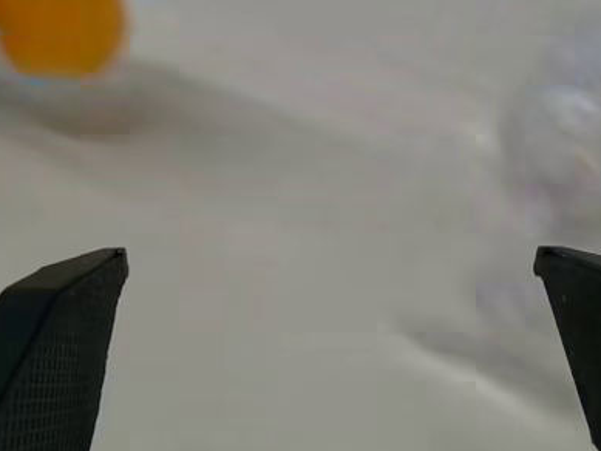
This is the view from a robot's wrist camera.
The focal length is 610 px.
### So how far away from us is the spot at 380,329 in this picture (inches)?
8.8 inches.

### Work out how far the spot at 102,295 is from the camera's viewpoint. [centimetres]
9.0 centimetres.

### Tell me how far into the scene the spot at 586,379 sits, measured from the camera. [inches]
3.6 inches.

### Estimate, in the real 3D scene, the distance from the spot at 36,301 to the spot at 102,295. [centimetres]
1.9 centimetres.

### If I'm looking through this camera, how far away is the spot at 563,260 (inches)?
3.8 inches.

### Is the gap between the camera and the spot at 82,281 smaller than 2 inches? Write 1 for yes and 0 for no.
0

